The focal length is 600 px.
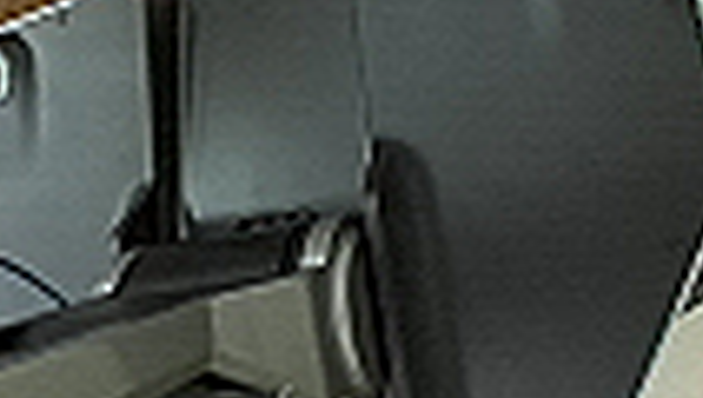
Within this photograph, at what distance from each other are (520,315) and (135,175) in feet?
1.078

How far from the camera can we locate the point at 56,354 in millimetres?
200

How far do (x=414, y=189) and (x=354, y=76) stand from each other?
0.377 ft

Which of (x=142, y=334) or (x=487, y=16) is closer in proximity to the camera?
(x=142, y=334)

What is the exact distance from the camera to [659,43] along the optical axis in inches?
14.15

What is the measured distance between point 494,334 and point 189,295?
19.4 cm

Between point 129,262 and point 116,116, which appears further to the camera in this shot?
point 116,116

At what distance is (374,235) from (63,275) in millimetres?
303

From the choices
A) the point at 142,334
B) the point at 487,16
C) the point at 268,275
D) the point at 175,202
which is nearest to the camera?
the point at 142,334

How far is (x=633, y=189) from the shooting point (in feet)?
1.178

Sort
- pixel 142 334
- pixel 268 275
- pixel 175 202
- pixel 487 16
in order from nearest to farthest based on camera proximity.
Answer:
1. pixel 142 334
2. pixel 268 275
3. pixel 487 16
4. pixel 175 202

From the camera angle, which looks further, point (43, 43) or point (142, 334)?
point (43, 43)

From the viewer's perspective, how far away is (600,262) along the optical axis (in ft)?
1.182

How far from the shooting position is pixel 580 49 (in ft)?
1.239

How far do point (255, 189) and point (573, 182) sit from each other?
0.248m

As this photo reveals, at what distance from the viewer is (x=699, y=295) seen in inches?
14.91

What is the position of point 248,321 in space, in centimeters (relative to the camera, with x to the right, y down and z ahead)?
(-4.9, 5.9, 29.5)

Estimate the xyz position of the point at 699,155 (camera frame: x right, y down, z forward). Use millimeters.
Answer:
(208, -26, 347)

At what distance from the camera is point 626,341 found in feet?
1.150

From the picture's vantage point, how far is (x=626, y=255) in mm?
355

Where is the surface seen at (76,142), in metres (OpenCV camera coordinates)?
(-0.241, -0.050, 0.539)

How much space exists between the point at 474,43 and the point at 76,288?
0.383m

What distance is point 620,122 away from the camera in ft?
1.200
